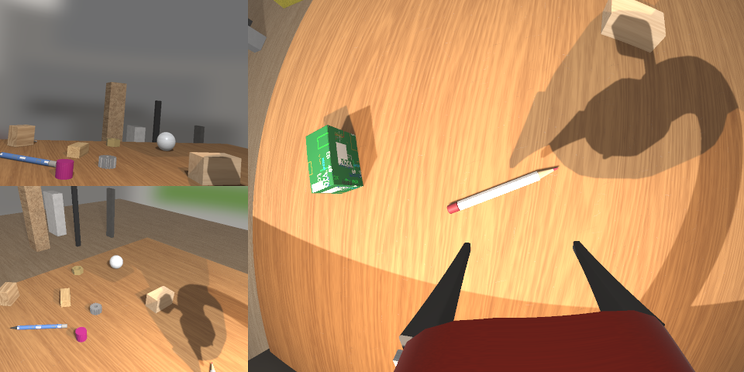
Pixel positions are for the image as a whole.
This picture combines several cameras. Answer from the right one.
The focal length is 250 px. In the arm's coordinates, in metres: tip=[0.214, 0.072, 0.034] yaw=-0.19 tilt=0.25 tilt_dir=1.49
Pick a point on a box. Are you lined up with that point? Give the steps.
Box: at (332, 161)
Where the gripper would land: (518, 223)
Offset right in the picture ≈ -0.203 m
Offset up in the picture ≈ 0.070 m
Picture right, in the arm's axes = (cos(yaw), sin(yaw)) = (cos(-0.19), sin(-0.19)) = (0.982, -0.189)
Picture up, in the arm's axes = (-sin(yaw), cos(yaw)) = (0.189, 0.982)
Move = offset right × picture right + offset up × picture up = -0.203 × (0.982, -0.189) + 0.070 × (0.189, 0.982) = (-0.186, 0.107) m
New position = tip + move = (0.214, 0.072) + (-0.186, 0.107) = (0.028, 0.179) m
Length of the move = √((-0.186)² + 0.107²) = 0.215 m
Lined up (within 0.02 m)? 0.215 ≥ 0.02, so no
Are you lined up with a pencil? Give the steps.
Pencil: at (498, 191)
Where the gripper would land: (518, 223)
Offset right in the picture ≈ -0.020 m
Offset up in the picture ≈ 0.036 m
Picture right, in the arm's axes = (cos(yaw), sin(yaw)) = (cos(-0.19), sin(-0.19)) = (0.982, -0.189)
Picture up, in the arm's axes = (-sin(yaw), cos(yaw)) = (0.189, 0.982)
Move = offset right × picture right + offset up × picture up = -0.020 × (0.982, -0.189) + 0.036 × (0.189, 0.982) = (-0.013, 0.039) m
New position = tip + move = (0.214, 0.072) + (-0.013, 0.039) = (0.201, 0.111) m
Length of the move = √((-0.013)² + 0.039²) = 0.041 m
Lined up (within 0.02 m)? 0.041 ≥ 0.02, so no
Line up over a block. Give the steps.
Block: at (633, 23)
Where the gripper would land: (518, 223)
Offset right in the picture ≈ 0.153 m
Offset up in the picture ≈ 0.241 m
Picture right, in the arm's axes = (cos(yaw), sin(yaw)) = (cos(-0.19), sin(-0.19)) = (0.982, -0.189)
Picture up, in the arm's axes = (-sin(yaw), cos(yaw)) = (0.189, 0.982)
Move = offset right × picture right + offset up × picture up = 0.153 × (0.982, -0.189) + 0.241 × (0.189, 0.982) = (0.196, 0.208) m
New position = tip + move = (0.214, 0.072) + (0.196, 0.208) = (0.410, 0.280) m
Length of the move = √(0.196² + 0.208²) = 0.286 m
Lined up to begin with (within 0.02 m)? 0.286 ≥ 0.02, so no
